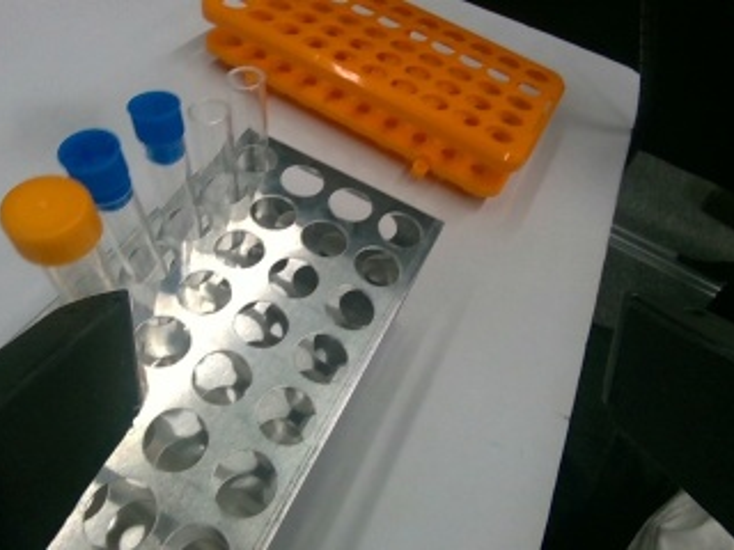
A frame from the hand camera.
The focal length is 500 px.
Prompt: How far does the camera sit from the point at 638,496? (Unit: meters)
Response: The distance between the lens and the point at 638,496 is 0.370m.

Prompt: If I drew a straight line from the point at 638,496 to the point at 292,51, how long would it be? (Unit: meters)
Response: Taking depth into account, the point at 638,496 and the point at 292,51 are 0.392m apart.

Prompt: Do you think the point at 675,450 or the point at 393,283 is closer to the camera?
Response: From the camera's viewpoint, the closer of the point at 675,450 and the point at 393,283 is the point at 675,450.

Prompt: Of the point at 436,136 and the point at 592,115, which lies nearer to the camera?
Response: Depth-wise, of the point at 436,136 and the point at 592,115, the nearer is the point at 436,136.

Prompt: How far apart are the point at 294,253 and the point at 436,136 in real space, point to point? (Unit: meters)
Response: As the crow flies, the point at 294,253 to the point at 436,136 is 0.162m.

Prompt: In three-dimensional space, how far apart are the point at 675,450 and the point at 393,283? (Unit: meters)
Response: The point at 675,450 and the point at 393,283 sit about 0.125m from each other.

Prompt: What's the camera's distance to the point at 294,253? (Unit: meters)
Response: The z-distance from the camera to the point at 294,253 is 0.190m.

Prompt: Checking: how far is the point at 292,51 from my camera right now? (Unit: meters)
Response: In camera coordinates, the point at 292,51 has a depth of 0.322m.

